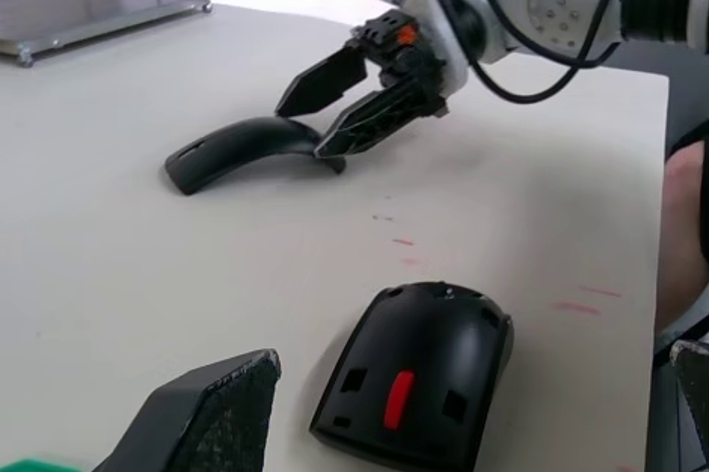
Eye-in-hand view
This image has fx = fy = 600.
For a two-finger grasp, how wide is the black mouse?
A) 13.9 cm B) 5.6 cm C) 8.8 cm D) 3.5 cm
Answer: B
